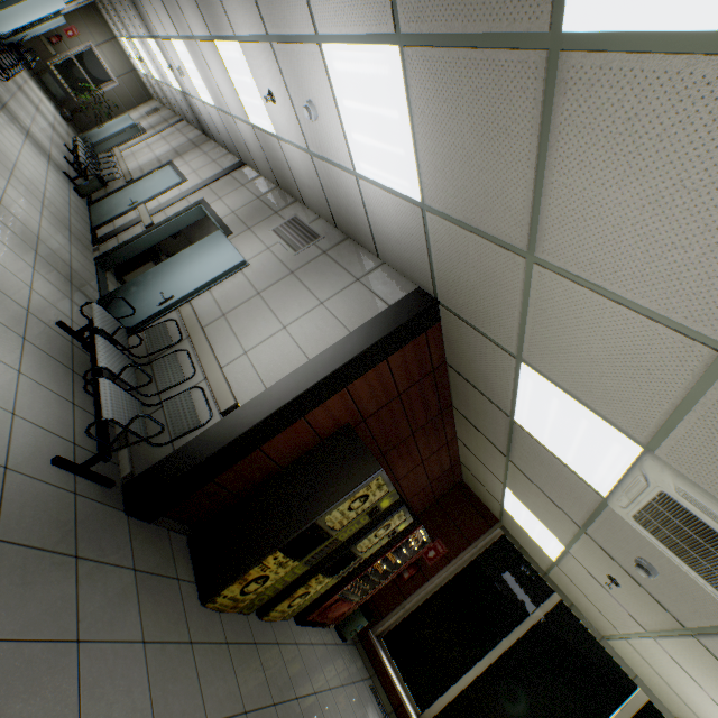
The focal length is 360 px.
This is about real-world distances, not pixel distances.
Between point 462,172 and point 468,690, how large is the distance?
7.16 metres

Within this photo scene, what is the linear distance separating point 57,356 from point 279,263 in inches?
100

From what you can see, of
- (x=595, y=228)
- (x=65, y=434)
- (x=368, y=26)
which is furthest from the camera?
(x=65, y=434)

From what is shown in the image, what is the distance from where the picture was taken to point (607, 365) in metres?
2.09

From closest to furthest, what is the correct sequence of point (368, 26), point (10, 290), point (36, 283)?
point (368, 26), point (10, 290), point (36, 283)

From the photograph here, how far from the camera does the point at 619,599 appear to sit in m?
3.98

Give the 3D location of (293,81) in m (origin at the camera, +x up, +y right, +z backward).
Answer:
(2.60, -0.61, -3.36)

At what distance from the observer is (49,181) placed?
684 cm

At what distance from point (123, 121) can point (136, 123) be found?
0.70 m

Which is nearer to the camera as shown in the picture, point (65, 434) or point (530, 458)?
point (65, 434)

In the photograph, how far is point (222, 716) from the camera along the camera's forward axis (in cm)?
255

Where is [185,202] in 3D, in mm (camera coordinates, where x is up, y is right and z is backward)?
(2995, -3317, -6871)

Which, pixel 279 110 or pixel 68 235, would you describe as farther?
pixel 68 235

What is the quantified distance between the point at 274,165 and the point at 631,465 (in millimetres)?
5765

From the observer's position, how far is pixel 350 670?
5.21 m

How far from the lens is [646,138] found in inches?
50.8

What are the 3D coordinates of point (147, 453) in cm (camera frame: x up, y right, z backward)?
(-87, -195, -331)

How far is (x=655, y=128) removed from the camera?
4.10 ft

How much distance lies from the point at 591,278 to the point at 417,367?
230 cm

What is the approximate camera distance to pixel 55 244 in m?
5.17

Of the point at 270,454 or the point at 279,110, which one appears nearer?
the point at 270,454

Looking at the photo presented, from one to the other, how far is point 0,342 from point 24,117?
883cm

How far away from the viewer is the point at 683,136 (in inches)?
47.2
